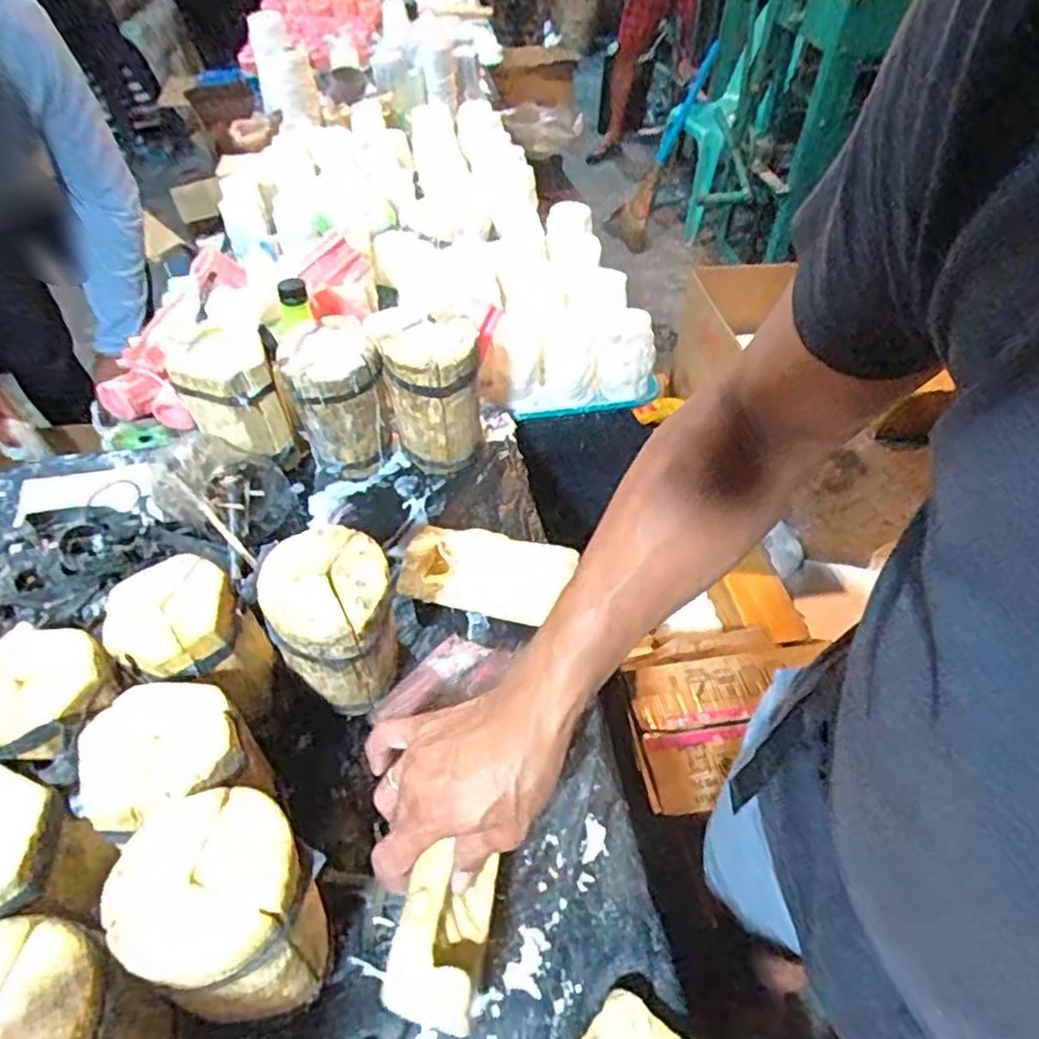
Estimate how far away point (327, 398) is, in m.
0.669
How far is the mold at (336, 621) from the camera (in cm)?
52.9
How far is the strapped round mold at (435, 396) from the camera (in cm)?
71.0
